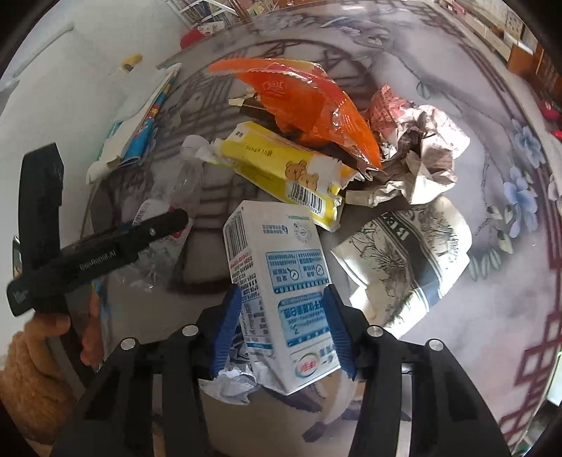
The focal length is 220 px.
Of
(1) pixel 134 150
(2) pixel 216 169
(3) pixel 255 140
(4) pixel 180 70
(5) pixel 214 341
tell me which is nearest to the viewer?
(5) pixel 214 341

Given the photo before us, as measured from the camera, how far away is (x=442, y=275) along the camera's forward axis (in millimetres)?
86

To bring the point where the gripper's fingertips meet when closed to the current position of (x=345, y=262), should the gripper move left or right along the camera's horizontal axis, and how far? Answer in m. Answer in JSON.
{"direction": "right", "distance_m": 0.038}

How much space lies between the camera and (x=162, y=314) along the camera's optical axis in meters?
0.208

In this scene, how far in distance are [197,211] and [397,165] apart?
0.192 m

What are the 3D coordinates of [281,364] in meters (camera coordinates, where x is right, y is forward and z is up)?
(0.000, 0.096, -0.064)

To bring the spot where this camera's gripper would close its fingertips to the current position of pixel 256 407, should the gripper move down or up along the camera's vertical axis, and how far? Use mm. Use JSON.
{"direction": "down", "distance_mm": 117}

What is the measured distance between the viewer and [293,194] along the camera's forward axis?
161mm

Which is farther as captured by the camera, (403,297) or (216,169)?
(216,169)

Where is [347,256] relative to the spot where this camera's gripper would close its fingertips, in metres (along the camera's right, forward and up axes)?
(0.040, 0.000, 0.024)

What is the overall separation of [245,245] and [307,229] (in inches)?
1.59

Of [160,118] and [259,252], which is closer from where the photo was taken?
[259,252]

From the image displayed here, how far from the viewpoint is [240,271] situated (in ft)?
0.386

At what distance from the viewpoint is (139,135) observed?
303mm

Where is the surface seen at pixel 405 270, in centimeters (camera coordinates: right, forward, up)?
(6.9, 10.6, -1.9)

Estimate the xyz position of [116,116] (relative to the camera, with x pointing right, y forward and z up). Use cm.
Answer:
(-44.9, 39.0, 33.0)

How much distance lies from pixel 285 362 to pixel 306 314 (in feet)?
0.094

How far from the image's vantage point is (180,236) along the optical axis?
0.704 feet

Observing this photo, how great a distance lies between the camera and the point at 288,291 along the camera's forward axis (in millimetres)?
111

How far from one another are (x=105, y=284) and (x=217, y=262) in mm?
262

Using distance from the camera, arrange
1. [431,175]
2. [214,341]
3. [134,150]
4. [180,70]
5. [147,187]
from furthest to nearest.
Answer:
[180,70] > [134,150] > [147,187] > [431,175] > [214,341]

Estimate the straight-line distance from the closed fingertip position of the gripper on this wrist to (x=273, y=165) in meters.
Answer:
0.081

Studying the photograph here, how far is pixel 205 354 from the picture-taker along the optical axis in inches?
2.63

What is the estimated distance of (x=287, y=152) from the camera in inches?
4.98

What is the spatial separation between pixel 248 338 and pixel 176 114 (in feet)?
1.195

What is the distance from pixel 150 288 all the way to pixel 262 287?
0.640ft

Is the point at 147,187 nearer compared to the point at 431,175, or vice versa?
the point at 431,175
